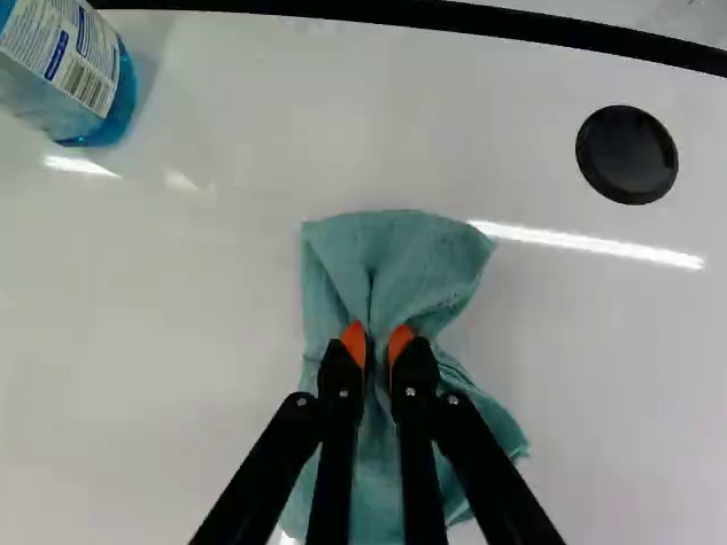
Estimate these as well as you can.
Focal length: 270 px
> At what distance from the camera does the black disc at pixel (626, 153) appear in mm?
221 mm, roughly.
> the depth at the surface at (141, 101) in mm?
Its depth is about 251 mm.
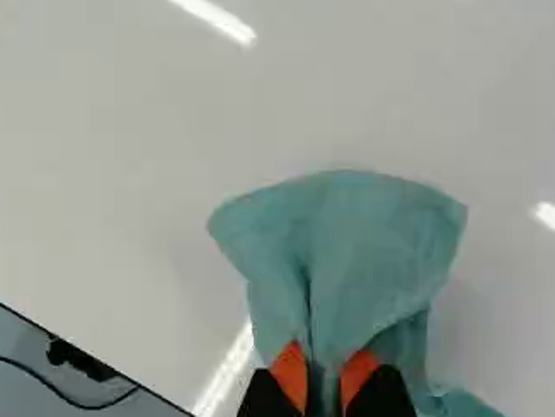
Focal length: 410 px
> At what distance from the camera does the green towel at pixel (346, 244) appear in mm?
160 mm, roughly.
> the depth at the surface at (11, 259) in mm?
Its depth is about 271 mm.
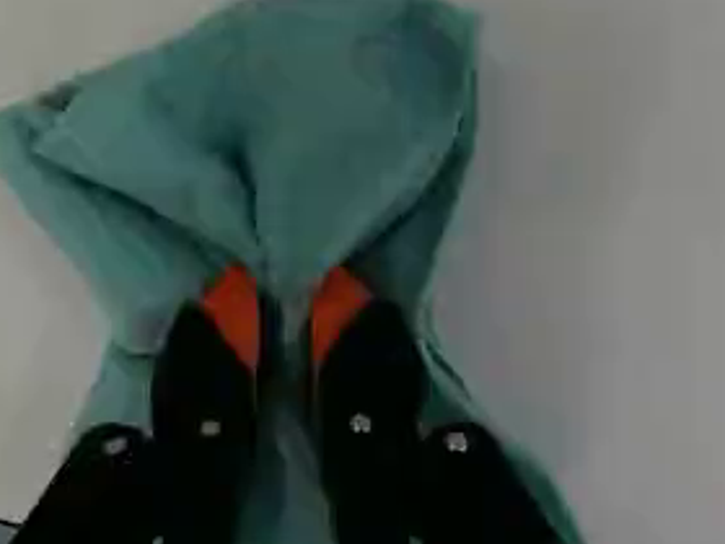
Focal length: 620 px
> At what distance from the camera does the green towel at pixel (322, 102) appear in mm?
156 mm, roughly.
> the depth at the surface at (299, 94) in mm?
Its depth is about 157 mm.
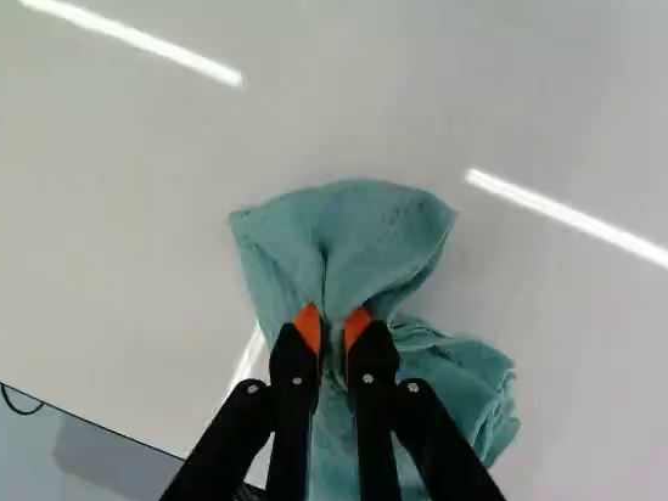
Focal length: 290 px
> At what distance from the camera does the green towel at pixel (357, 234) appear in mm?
158 mm, roughly.
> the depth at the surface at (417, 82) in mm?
Its depth is about 214 mm.
